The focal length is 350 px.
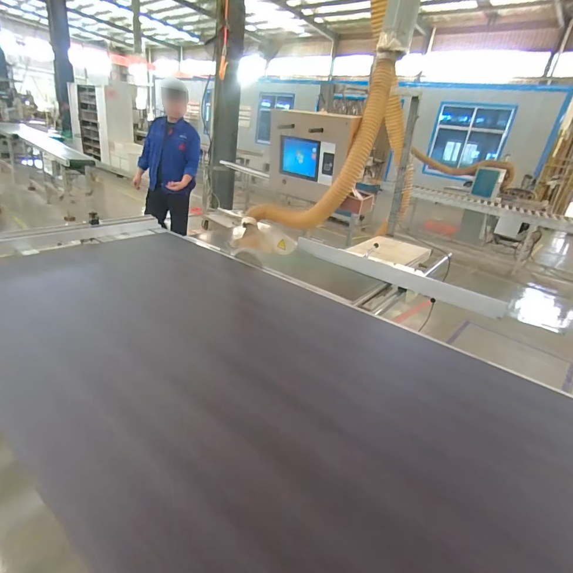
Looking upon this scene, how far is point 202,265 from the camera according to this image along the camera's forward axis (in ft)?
6.302

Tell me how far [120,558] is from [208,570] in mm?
154

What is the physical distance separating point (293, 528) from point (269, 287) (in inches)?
44.90

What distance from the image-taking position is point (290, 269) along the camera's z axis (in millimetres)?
2342

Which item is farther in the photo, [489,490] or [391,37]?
[391,37]

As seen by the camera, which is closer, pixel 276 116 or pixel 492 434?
pixel 492 434

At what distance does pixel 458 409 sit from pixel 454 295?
3.080ft

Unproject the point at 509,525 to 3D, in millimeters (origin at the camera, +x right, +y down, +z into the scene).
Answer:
(537, 577, 840)

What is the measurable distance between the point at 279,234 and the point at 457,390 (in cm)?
110.7

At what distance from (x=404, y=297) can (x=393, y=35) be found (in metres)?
1.212

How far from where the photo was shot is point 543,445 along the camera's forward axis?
955 mm

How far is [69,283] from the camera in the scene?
1.471m

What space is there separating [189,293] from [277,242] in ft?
1.785

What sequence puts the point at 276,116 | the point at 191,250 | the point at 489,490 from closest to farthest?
the point at 489,490 < the point at 276,116 < the point at 191,250

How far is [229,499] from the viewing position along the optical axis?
0.705 metres

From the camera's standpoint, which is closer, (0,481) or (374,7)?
(0,481)

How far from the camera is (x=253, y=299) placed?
5.288ft

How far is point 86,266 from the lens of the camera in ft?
5.559

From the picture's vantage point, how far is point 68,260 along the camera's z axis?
5.664ft

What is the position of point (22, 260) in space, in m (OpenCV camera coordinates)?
(-1.239, -0.122, 1.631)

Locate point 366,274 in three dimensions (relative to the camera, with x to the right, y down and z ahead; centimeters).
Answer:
(48.1, -7.3, 210.5)

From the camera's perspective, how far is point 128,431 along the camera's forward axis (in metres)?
0.831

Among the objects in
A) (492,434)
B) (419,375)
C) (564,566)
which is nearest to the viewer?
(564,566)
